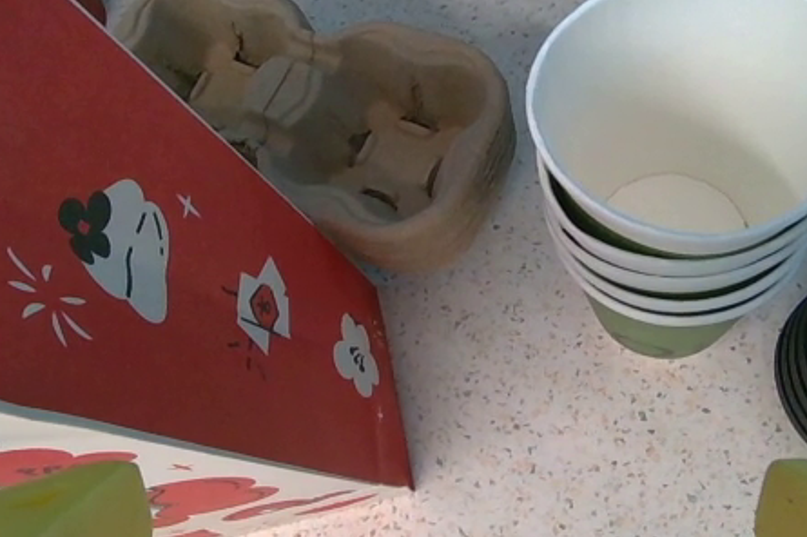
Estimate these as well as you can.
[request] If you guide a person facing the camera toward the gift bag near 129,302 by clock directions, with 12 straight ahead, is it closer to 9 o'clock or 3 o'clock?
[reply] 3 o'clock
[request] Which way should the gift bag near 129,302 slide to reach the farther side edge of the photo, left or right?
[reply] Right
